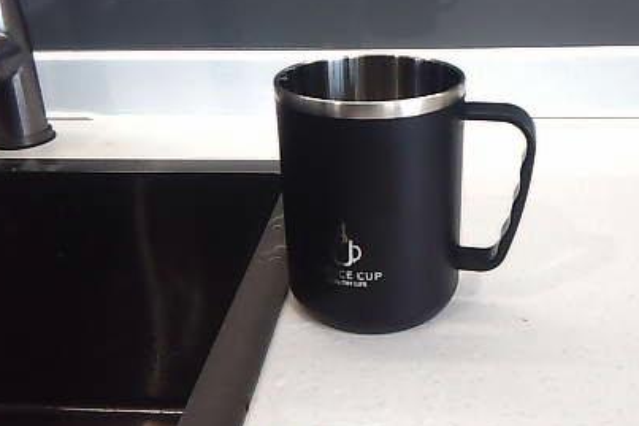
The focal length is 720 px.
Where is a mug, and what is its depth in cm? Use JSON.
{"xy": [368, 122], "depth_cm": 28.1}
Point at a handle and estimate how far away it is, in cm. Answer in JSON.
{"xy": [471, 257], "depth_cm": 33.0}
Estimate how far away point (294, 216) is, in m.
0.32
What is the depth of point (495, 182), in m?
0.48
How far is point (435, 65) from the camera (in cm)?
32.5
